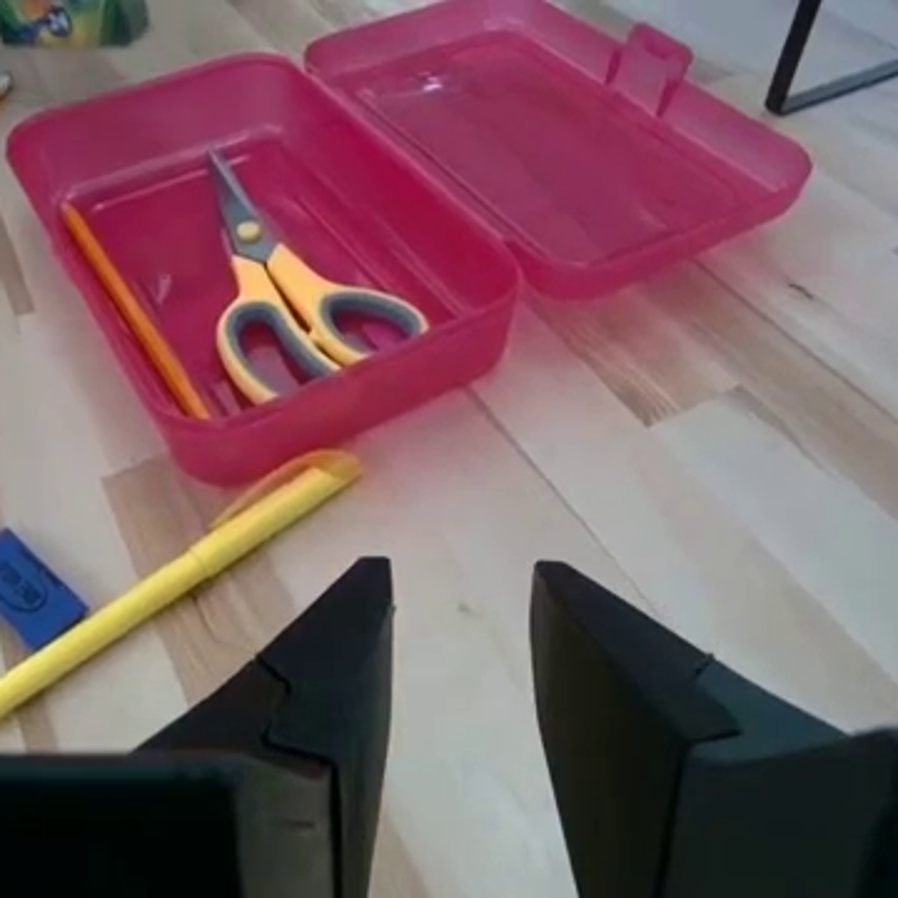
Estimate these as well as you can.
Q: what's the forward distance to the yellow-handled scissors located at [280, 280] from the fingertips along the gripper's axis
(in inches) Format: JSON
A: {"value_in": 9.1}
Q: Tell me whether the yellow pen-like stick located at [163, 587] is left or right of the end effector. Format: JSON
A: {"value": "left"}
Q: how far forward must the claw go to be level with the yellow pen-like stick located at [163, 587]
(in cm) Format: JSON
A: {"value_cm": 11.7}
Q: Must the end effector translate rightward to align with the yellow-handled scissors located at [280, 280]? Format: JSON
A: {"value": false}
